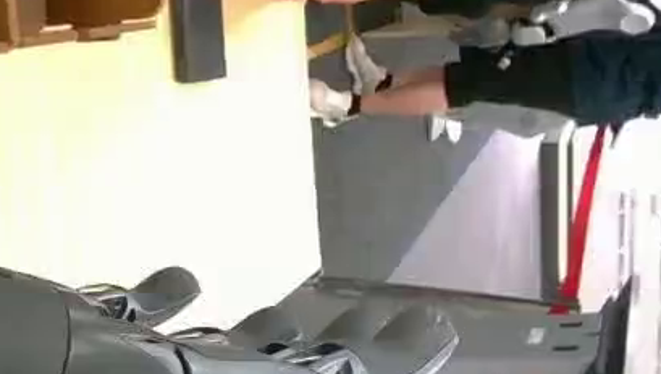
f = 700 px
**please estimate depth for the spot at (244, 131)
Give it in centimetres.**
~59 cm

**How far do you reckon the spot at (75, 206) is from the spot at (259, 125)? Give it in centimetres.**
~23 cm

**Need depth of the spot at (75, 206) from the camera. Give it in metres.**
~0.42 m

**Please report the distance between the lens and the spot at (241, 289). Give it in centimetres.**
~60 cm

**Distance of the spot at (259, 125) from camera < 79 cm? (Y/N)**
Y

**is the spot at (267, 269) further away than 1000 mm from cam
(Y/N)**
N

